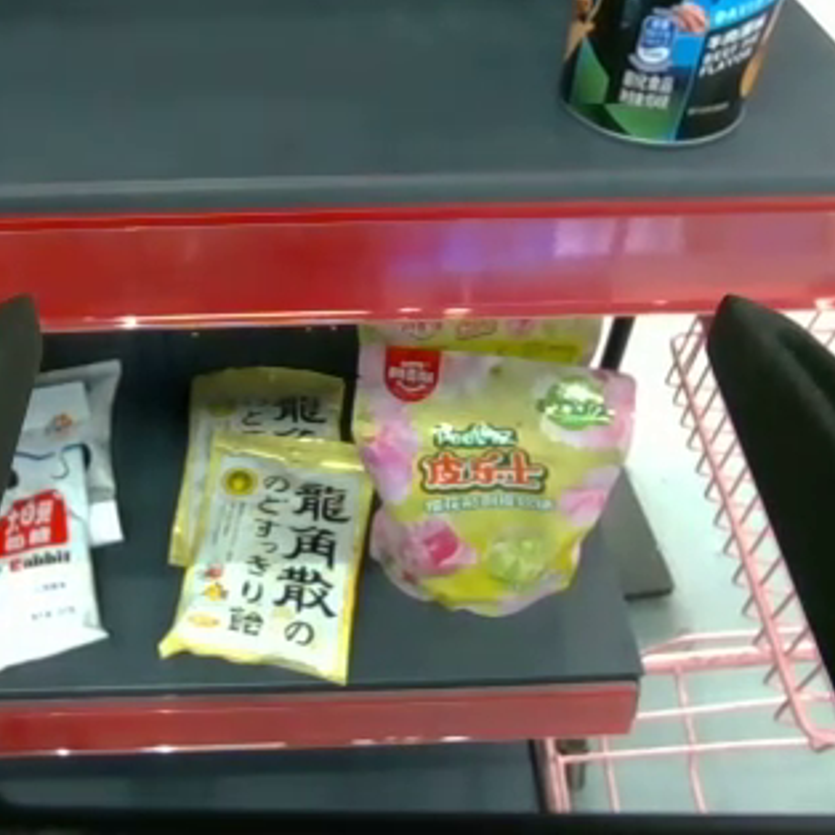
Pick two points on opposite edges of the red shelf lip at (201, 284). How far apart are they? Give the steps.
Real size: about 3.9 cm
Edges: (200, 215), (203, 326)
Size in pixels = sqrt((203 - 200)^2 + (326 - 215)^2) = 111 px
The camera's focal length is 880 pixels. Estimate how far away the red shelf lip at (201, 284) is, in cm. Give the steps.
Depth = focal length * real size / size in pixels = 880 * 3.9 / 111 = 30.9 cm
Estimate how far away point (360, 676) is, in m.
0.61
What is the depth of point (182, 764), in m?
0.96
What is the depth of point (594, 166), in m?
0.30
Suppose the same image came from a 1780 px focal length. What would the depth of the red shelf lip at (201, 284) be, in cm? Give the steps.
Depth = focal length * real size / size in pixels = 1780 * 3.9 / 111 = 62.5 cm
